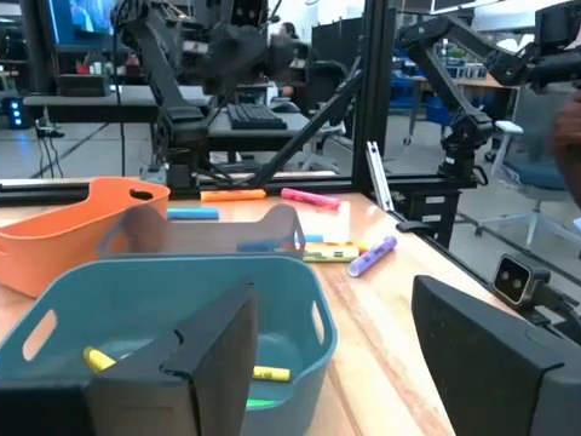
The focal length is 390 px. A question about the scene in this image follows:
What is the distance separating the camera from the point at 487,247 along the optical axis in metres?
2.405

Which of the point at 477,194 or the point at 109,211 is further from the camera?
the point at 477,194

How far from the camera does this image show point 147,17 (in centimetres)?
70.1

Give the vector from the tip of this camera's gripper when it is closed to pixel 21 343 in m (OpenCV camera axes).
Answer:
(-0.182, 0.059, 0.138)

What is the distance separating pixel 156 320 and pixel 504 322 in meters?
0.323

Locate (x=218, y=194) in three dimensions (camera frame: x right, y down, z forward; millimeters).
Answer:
(-134, -44, 733)

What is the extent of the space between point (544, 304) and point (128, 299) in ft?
1.329

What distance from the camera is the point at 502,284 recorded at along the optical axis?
0.439m

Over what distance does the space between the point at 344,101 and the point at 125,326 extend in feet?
1.864

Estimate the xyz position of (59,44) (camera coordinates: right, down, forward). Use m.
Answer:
(-0.574, -0.433, 0.981)

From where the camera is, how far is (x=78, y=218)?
0.539 metres

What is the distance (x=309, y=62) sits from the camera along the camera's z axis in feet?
1.793

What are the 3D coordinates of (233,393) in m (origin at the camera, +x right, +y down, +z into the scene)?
(-0.012, 0.036, 0.080)

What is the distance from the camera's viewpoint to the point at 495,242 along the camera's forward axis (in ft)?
8.142

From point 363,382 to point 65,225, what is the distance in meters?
0.433

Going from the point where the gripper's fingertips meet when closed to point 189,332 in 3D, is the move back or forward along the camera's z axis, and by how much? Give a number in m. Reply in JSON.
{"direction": "back", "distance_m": 0.036}

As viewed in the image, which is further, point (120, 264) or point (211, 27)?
point (211, 27)

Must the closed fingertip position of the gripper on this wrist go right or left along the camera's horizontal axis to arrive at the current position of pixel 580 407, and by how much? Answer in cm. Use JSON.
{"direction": "right", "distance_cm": 2.6}

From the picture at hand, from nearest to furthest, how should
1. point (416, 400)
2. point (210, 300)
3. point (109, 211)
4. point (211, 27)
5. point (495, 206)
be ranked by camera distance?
1. point (416, 400)
2. point (210, 300)
3. point (211, 27)
4. point (109, 211)
5. point (495, 206)

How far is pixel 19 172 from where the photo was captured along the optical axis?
357.9 cm

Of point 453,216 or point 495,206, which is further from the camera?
point 495,206

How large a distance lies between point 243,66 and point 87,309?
317mm

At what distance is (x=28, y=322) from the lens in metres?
0.259

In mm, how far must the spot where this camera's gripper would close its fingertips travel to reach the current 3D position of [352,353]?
267

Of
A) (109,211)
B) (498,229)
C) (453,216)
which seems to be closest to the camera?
(109,211)

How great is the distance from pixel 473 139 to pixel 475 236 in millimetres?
1953

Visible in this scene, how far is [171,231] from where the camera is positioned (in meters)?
0.476
